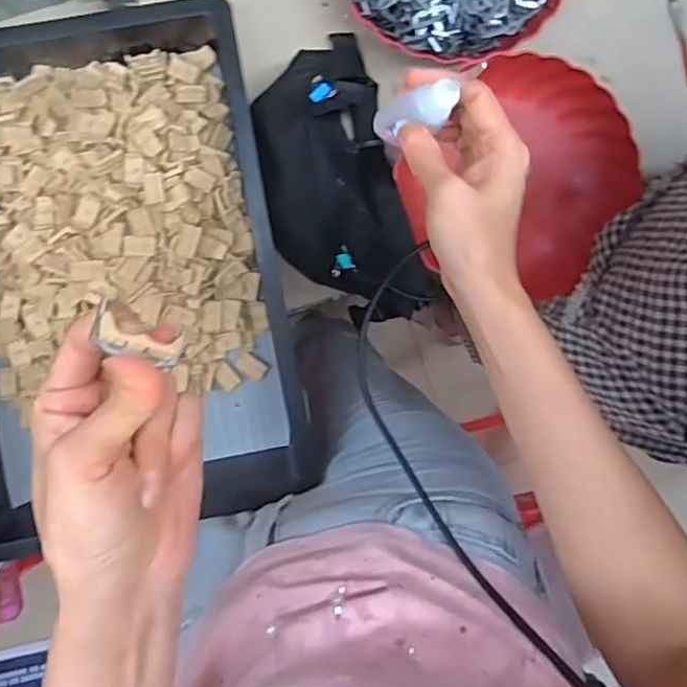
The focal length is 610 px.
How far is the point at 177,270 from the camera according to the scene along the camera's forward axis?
55.6 cm

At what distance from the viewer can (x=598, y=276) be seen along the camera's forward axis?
587 mm

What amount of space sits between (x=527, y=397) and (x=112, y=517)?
228mm

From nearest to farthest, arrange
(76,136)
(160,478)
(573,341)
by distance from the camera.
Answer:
(160,478) < (76,136) < (573,341)

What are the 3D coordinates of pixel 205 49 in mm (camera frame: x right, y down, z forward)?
(-136, -290, 552)

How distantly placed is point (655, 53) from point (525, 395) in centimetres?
51.2

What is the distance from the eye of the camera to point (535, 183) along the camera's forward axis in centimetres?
64.5

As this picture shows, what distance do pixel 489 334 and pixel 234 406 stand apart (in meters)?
0.350

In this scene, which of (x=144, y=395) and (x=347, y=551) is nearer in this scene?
(x=144, y=395)

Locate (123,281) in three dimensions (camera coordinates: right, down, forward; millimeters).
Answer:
(-203, -60, 549)

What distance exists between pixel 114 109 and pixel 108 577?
438 millimetres

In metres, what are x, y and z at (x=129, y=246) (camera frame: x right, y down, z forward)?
(-0.197, -0.092, 0.540)

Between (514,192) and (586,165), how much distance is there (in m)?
0.349

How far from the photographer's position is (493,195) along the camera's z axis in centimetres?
33.1

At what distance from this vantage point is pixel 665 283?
486 millimetres

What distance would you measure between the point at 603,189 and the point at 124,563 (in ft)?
1.906

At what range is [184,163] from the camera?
550mm

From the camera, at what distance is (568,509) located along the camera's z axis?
1.210 ft

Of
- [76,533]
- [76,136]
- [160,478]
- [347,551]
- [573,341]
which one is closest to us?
[76,533]

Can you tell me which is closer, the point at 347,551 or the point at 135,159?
the point at 347,551

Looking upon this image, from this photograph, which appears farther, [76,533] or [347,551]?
[347,551]

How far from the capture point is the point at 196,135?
55.8 cm

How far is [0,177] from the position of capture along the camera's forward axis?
1.731 feet
